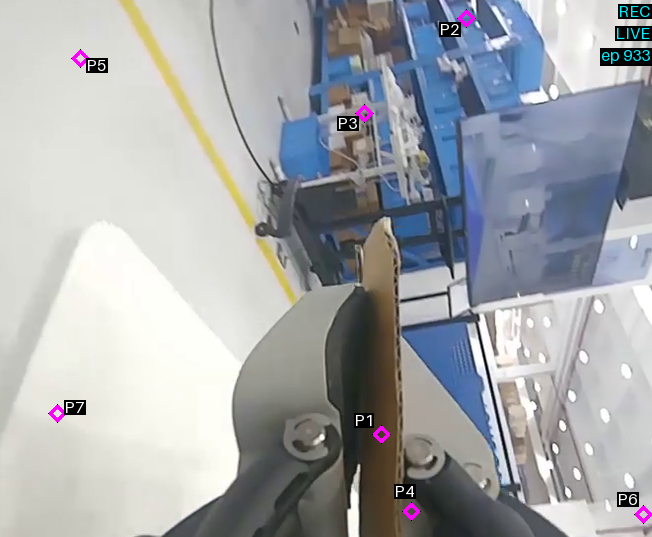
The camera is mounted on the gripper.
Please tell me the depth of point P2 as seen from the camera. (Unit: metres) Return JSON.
{"value_m": 4.66}

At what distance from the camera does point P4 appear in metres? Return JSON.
{"value_m": 0.08}

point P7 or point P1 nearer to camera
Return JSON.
{"value": "point P1"}

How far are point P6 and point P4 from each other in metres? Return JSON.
{"value_m": 6.57}

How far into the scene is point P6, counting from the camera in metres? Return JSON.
{"value_m": 4.78}

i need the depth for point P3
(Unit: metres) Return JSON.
{"value_m": 3.61}

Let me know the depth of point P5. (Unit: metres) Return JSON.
{"value_m": 1.33}

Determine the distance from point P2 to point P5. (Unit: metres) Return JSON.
{"value_m": 4.28}

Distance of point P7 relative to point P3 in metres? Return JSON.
{"value_m": 3.63}

